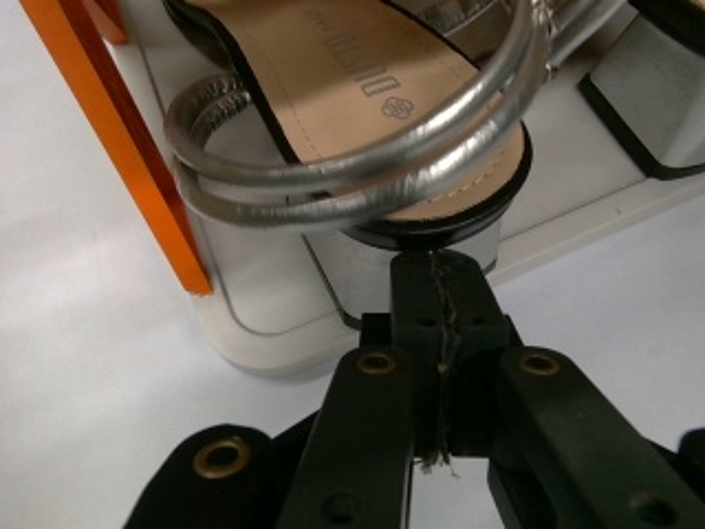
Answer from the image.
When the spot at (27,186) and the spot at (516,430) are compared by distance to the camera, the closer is the spot at (516,430).
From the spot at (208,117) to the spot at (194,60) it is 5.7cm.
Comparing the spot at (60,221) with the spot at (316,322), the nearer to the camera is the spot at (316,322).
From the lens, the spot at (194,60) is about 18.3cm away.
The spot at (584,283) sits 15.2cm from the camera.
